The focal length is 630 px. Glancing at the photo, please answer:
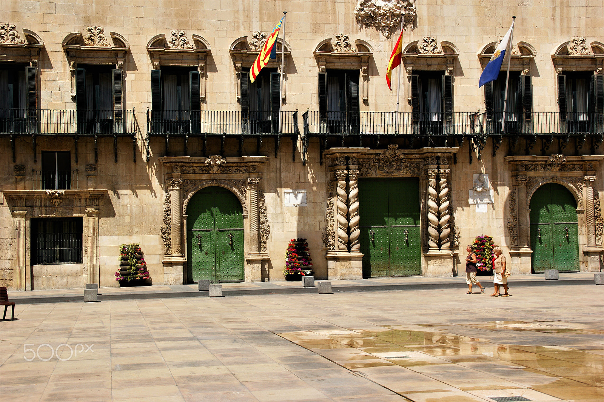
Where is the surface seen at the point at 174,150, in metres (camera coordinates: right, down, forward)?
(-5.29, -2.11, 26.33)

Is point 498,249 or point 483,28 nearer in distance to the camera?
point 498,249

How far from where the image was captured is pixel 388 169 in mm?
27922

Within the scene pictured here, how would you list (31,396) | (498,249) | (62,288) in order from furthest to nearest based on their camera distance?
1. (62,288)
2. (498,249)
3. (31,396)

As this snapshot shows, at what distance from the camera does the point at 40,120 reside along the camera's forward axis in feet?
82.1

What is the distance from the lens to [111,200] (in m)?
25.6

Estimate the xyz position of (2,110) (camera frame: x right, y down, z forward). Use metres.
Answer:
(-11.91, -3.61, 25.09)

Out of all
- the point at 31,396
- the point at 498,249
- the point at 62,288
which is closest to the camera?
the point at 31,396

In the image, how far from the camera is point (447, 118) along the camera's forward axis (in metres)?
28.3

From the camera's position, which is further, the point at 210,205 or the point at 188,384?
the point at 210,205

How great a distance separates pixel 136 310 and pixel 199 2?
14.7 metres

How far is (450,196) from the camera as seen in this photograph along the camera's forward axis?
1110 inches

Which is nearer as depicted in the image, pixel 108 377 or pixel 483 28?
pixel 108 377

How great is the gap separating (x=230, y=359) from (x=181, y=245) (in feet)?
53.7

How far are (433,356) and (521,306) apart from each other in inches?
304

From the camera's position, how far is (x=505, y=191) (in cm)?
2867

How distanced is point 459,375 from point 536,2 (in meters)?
25.2

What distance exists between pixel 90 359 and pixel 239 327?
162 inches

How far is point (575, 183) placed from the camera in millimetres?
29078

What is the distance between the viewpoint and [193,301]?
20.1m

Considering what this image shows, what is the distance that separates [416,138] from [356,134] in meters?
2.93

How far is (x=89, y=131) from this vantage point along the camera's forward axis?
25.5m

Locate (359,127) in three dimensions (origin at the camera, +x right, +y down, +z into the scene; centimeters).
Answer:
(250, -323, 2758)
